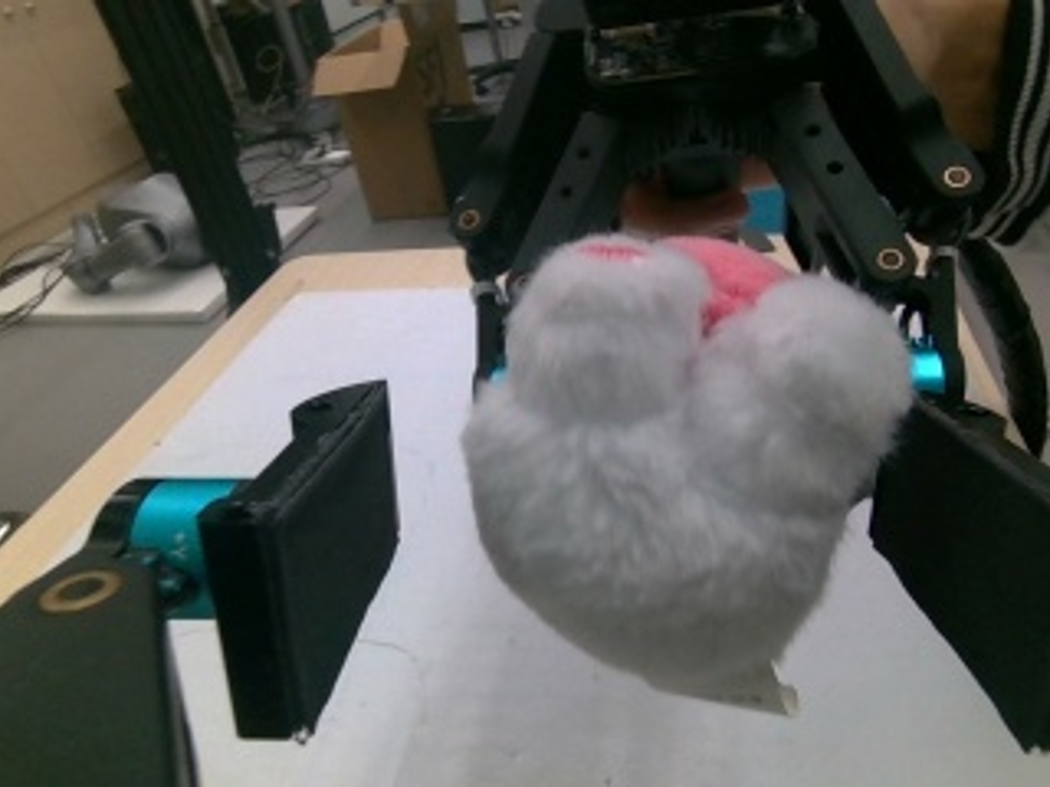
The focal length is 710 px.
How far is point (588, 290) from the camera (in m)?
0.073
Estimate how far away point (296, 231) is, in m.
2.370
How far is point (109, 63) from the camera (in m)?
2.873
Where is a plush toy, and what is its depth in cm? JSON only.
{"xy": [677, 437], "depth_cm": 7.4}
